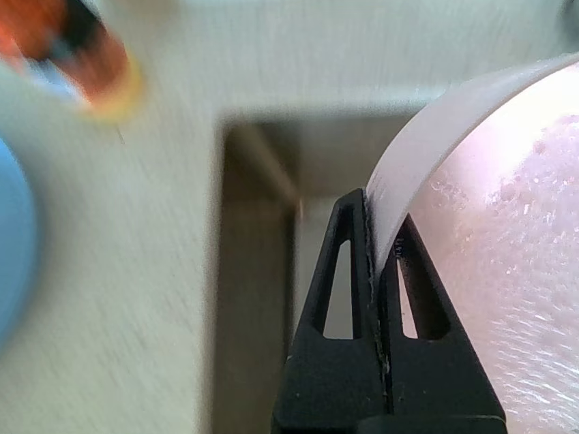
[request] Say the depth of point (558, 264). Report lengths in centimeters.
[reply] 15.7 centimeters
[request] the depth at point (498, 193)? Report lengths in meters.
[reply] 0.157 meters
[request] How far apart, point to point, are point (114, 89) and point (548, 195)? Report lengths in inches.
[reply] 11.3 inches
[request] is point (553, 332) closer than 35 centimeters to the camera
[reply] Yes
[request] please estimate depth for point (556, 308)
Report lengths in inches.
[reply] 6.2 inches
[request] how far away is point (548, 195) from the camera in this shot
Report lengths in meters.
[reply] 0.153 meters
